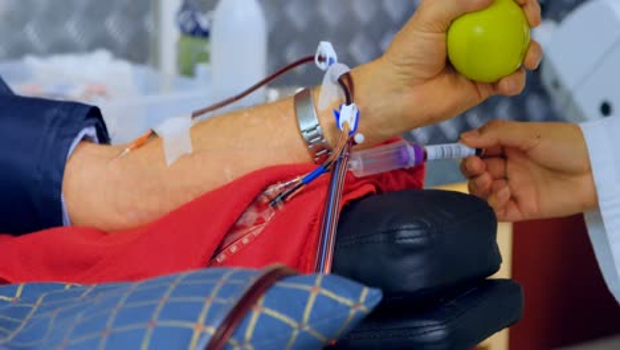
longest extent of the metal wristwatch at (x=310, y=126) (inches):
2.5
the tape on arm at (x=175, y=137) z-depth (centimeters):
123.3
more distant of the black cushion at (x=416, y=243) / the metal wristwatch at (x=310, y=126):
metal wristwatch
